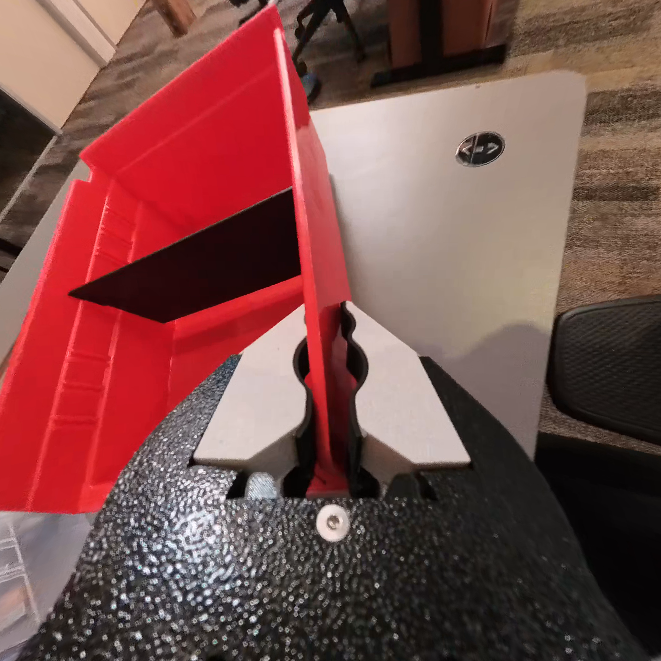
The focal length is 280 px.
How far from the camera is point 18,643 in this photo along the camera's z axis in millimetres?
150

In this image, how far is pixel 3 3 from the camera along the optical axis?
240.5 centimetres

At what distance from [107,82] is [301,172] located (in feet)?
14.20

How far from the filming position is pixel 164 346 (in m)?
0.26

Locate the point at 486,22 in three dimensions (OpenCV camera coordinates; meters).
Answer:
(0.611, -1.202, 1.084)

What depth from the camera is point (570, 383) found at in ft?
0.51

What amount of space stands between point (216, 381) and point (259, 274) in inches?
5.82

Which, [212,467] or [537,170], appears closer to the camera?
[212,467]

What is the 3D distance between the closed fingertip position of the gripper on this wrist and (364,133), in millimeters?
223

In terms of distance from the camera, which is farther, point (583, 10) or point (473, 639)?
point (583, 10)

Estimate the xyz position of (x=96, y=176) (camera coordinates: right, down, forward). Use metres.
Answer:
(-0.210, -0.138, 0.249)

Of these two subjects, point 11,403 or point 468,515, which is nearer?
point 468,515

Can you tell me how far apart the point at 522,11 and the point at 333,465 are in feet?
6.35

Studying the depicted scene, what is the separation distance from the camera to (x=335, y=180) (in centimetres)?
27.0

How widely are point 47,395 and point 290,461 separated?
0.683 ft

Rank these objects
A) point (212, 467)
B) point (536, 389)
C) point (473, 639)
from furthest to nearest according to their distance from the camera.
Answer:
point (536, 389) > point (212, 467) > point (473, 639)

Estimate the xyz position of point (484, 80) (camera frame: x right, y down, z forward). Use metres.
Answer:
(0.626, -1.015, 1.125)

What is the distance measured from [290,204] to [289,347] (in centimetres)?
9.9

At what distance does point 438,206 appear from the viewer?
220 millimetres

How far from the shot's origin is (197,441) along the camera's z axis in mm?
67

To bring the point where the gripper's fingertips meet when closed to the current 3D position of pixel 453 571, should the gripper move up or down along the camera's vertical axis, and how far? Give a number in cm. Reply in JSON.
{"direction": "down", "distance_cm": 5.4}

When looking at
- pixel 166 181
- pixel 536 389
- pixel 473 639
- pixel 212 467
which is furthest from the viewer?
pixel 166 181

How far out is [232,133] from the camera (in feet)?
0.80

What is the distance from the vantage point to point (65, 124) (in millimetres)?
2880

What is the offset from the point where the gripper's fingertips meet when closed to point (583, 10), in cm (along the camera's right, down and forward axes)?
(97.0, -121.5, 91.4)

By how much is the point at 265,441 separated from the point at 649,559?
1.024 ft

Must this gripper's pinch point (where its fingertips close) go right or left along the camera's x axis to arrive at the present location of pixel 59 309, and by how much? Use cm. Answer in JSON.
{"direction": "left", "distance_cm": 19.5}
